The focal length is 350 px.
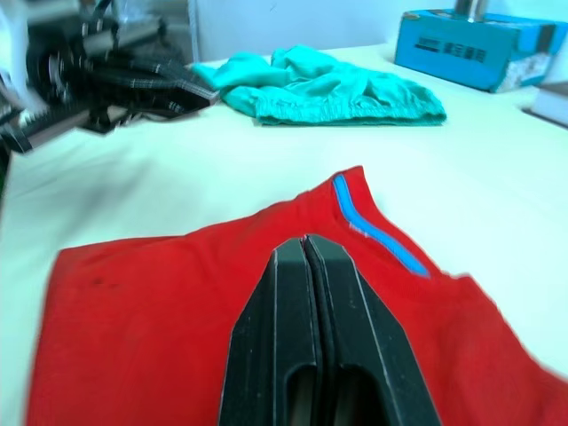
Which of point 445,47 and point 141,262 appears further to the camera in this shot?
point 445,47

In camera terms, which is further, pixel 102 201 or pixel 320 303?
pixel 102 201

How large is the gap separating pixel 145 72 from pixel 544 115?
1.654 feet

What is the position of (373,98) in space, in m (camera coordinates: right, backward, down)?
(0.112, -0.448, -0.145)

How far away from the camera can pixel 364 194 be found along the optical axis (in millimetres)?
254

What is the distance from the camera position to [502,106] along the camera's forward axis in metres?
0.50

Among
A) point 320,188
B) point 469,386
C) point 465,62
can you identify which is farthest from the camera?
point 465,62

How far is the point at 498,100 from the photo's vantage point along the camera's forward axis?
52.6 cm

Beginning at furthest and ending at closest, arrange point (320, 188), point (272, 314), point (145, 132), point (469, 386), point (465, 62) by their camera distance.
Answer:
point (465, 62), point (145, 132), point (320, 188), point (469, 386), point (272, 314)

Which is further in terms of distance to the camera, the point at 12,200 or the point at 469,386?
the point at 12,200

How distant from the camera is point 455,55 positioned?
582 mm

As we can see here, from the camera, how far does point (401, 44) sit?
2.198ft

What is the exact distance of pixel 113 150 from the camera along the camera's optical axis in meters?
0.37

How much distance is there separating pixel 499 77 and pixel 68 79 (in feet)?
1.91

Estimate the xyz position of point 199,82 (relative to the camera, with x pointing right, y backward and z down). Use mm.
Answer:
(-43, -170, -63)

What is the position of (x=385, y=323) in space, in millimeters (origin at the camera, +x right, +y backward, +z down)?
(18, -64, 21)

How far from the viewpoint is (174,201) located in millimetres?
290

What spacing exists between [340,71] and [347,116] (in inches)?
3.62

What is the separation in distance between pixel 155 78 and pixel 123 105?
1.14 inches

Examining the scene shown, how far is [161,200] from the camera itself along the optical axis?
29.1 centimetres

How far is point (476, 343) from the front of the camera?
157mm

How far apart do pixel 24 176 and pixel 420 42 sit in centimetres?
64.4

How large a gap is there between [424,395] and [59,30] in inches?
8.58
